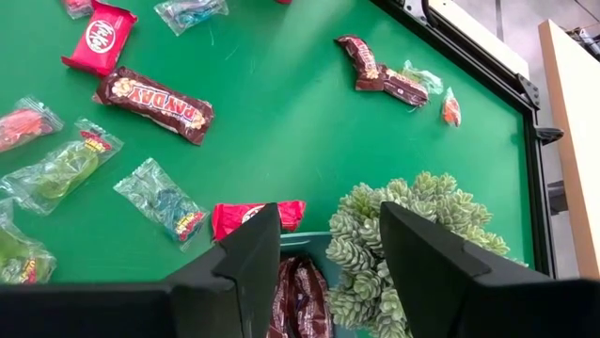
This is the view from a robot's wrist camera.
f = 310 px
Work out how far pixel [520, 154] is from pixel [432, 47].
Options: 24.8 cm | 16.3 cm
24.8 cm
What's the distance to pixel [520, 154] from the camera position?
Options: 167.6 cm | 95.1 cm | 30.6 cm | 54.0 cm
54.0 cm
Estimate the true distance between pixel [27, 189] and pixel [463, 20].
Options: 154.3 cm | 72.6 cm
72.6 cm
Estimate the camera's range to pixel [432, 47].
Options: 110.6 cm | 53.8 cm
53.8 cm
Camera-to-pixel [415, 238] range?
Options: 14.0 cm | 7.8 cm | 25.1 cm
7.8 cm
